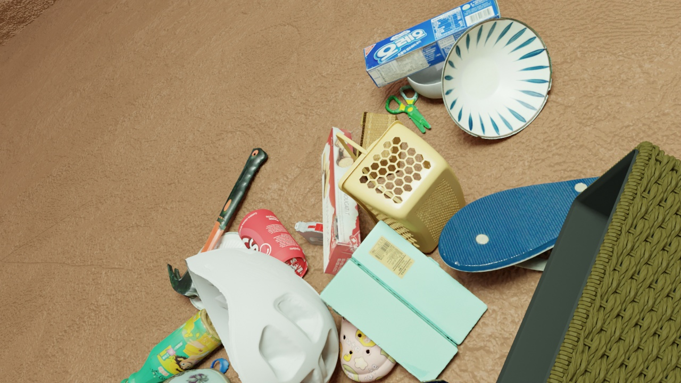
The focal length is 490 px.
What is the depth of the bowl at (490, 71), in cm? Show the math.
Opposite edges: (495, 18), (494, 139)
True span parallel to the image plane ≈ 18.9 cm
Span in the image = √((495 − 494)² + (139 − 18)²) = 121 px
Depth = focal length × true span ÷ span in the image = 490 × 18.9 ÷ 121 = 76.5 cm
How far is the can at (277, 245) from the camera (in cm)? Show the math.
Opposite edges: (249, 212), (302, 277)
True span parallel to the image plane ≈ 14.4 cm
Span in the image = √((302 − 249)² + (277 − 212)²) = 84 px
Depth = focal length × true span ÷ span in the image = 490 × 14.4 ÷ 84 = 84.0 cm
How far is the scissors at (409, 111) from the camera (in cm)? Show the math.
Opposite edges: (390, 95), (425, 132)
True span parallel to the image plane ≈ 9.2 cm
Span in the image = √((425 − 390)² + (132 − 95)²) = 51 px
Depth = focal length × true span ÷ span in the image = 490 × 9.2 ÷ 51 = 88.4 cm
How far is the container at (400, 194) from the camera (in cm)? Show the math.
Opposite edges: (336, 134), (450, 218)
True span parallel to the image plane ≈ 20.6 cm
Span in the image = √((450 − 336)² + (218 − 134)²) = 142 px
Depth = focal length × true span ÷ span in the image = 490 × 20.6 ÷ 142 = 71.1 cm
